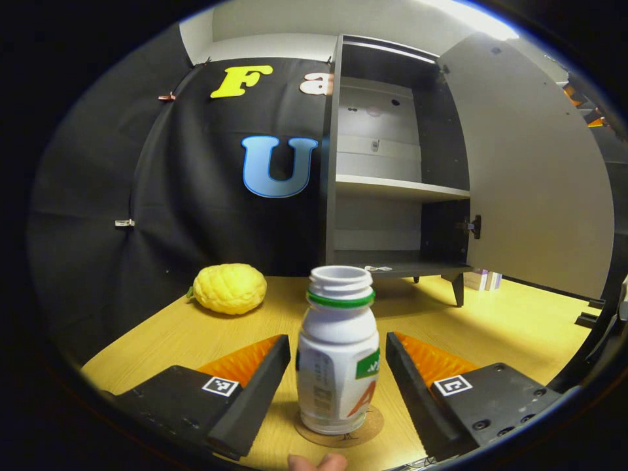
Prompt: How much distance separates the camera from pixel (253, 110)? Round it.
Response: 30 inches.

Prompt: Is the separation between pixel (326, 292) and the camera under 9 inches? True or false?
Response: True.

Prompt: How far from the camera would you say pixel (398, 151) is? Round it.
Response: 26 inches.

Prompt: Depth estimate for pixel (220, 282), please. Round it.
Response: 17 inches.

